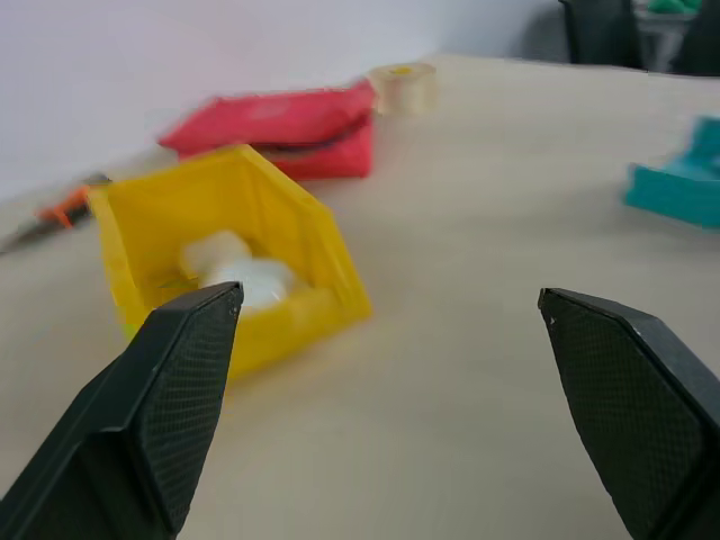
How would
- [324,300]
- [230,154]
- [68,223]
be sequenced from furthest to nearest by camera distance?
[68,223] → [230,154] → [324,300]

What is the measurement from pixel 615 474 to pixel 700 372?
0.069 ft

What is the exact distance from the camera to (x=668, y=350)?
0.219 ft

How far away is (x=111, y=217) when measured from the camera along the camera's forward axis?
0.260 meters

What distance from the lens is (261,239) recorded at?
33.5 centimetres

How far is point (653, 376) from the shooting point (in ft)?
0.211

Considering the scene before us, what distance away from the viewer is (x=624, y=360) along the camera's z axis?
0.070 m

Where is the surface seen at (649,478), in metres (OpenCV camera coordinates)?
(0.042, 0.030, 0.063)

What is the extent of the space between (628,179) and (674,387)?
0.399 metres

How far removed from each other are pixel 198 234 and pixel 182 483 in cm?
29.6

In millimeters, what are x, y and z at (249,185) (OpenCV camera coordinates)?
(-80, -63, 325)

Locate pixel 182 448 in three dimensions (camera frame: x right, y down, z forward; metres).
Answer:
(-0.027, 0.027, 0.067)

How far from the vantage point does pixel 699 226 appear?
1.062ft

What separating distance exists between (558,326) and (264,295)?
0.195 m

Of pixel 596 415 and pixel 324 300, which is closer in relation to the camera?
pixel 596 415

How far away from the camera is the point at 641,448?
6.5 centimetres

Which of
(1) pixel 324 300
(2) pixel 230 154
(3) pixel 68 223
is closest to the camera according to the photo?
(1) pixel 324 300

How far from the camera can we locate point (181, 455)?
67mm

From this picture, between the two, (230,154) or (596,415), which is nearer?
(596,415)

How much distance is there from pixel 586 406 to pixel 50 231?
0.476 meters

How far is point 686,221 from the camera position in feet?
1.084

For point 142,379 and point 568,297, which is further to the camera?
point 568,297

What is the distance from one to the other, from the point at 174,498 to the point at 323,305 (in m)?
0.172
